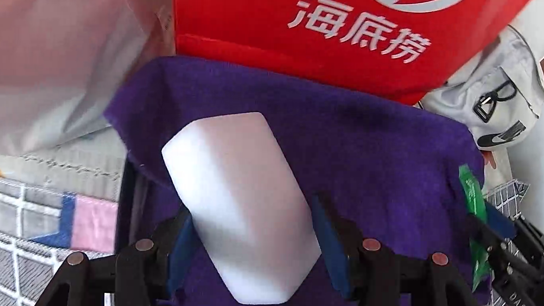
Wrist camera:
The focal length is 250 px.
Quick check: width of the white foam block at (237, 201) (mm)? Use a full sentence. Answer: The estimated width of the white foam block at (237, 201) is 51 millimetres.
